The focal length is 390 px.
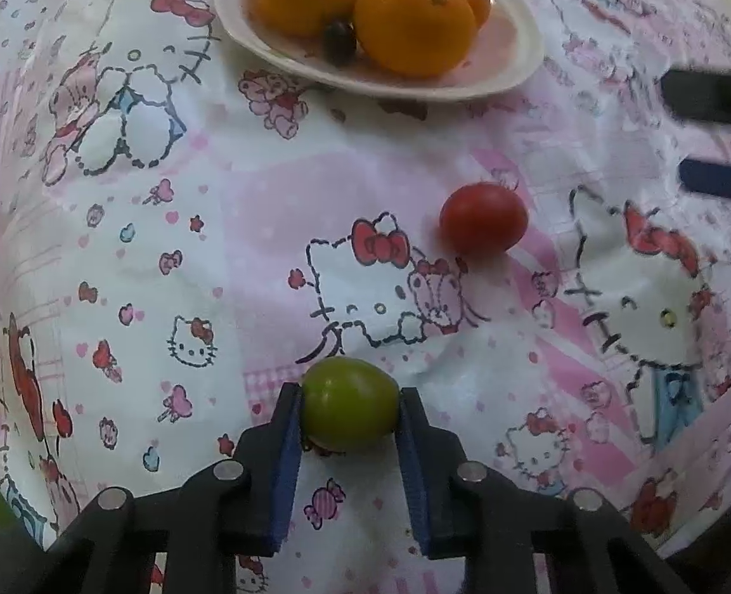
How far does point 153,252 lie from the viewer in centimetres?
13.0

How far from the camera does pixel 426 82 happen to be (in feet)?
0.585

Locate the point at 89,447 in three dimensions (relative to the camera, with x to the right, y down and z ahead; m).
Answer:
(-0.098, 0.054, 0.106)

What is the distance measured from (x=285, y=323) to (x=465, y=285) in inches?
2.90

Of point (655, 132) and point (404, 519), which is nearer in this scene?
point (404, 519)

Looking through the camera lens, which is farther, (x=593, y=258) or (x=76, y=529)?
(x=593, y=258)

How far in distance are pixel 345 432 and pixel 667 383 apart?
0.494 feet

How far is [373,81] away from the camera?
0.174 meters

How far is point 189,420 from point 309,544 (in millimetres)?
59

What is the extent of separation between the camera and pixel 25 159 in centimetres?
14.0

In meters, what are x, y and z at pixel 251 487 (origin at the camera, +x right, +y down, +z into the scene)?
(-0.024, 0.041, 0.074)

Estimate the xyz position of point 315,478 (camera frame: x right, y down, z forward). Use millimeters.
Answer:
(-17, 62, 122)

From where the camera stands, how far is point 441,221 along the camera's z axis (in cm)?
15.5

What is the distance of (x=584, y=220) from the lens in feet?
0.573

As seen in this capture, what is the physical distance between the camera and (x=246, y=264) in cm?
13.9

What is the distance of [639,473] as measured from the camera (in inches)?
4.98

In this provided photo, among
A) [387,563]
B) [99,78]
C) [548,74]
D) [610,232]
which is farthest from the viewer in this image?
[548,74]

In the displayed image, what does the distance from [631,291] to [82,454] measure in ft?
0.805

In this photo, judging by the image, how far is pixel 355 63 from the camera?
0.178m

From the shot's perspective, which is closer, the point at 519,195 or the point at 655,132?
the point at 519,195

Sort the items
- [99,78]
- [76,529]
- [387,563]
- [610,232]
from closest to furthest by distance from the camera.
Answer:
[76,529], [387,563], [99,78], [610,232]

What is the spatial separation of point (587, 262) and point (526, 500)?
13.8 centimetres

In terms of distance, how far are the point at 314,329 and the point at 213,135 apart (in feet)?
0.318
